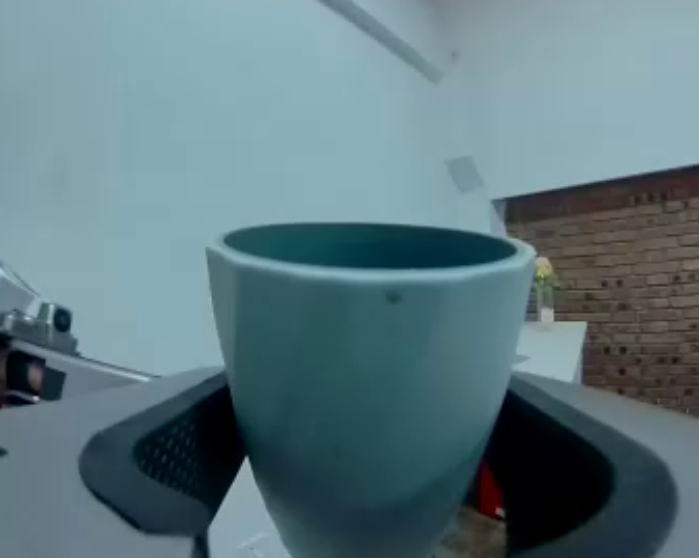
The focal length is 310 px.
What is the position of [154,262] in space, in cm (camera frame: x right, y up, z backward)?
(-41.9, 2.2, -62.3)

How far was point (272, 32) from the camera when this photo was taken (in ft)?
2.470

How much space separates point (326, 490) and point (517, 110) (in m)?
1.815

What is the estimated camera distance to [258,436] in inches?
3.52

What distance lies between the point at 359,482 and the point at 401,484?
0.037 feet

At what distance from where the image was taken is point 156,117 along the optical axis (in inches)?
22.88

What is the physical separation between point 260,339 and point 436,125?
1655mm

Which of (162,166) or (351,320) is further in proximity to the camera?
(162,166)

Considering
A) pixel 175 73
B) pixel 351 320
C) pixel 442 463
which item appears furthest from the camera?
pixel 175 73

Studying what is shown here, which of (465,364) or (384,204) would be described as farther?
(384,204)

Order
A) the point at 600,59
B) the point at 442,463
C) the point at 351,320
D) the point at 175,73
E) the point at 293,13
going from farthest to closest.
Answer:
the point at 600,59
the point at 293,13
the point at 175,73
the point at 442,463
the point at 351,320

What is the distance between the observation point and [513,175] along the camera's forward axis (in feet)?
4.724

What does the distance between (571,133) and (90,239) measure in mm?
1843

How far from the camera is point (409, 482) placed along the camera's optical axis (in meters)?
0.082

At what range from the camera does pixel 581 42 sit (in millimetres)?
1043

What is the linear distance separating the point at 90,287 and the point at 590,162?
185.0 centimetres

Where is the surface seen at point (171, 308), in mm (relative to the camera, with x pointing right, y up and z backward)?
(-391, -75, -655)

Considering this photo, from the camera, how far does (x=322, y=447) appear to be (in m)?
0.077

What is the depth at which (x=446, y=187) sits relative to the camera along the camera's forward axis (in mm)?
1500

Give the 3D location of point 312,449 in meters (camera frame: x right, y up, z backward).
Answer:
(-0.010, -0.044, -0.079)

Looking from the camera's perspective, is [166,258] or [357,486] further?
[166,258]

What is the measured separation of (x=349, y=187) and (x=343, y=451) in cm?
100.5

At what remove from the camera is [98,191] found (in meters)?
0.525
